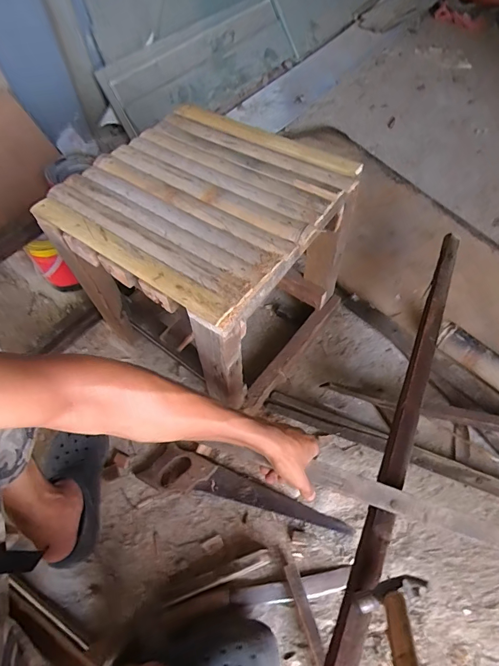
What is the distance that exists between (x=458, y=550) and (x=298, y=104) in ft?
4.997

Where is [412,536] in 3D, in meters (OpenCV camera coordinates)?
(0.298, 0.371, 0.680)

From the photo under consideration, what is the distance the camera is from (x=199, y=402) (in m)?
0.413

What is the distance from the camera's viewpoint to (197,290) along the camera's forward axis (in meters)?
0.477

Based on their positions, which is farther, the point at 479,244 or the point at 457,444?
the point at 479,244

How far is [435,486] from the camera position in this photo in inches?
28.41

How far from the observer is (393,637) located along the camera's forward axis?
0.393m

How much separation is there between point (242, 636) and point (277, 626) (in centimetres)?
8.0

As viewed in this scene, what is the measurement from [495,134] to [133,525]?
1704 millimetres

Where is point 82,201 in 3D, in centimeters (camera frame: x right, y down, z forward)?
(-25.5, -20.1, 57.0)

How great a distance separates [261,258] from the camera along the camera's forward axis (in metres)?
0.506

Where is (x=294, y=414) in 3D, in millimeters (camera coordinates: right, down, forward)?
(94, 170, 783)

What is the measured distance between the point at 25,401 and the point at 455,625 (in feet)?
2.457

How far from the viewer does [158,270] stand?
0.495m

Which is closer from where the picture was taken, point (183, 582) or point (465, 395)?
point (183, 582)

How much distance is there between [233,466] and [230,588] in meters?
0.209

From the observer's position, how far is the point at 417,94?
4.965ft

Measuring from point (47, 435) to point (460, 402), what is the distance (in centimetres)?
87.8

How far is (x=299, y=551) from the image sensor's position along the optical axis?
0.697m

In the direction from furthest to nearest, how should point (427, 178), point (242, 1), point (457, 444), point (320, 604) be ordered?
point (242, 1) > point (427, 178) > point (457, 444) > point (320, 604)

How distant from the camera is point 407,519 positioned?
69.5cm

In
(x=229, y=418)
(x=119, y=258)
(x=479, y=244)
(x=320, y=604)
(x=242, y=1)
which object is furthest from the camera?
(x=242, y=1)

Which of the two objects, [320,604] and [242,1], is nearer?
[320,604]
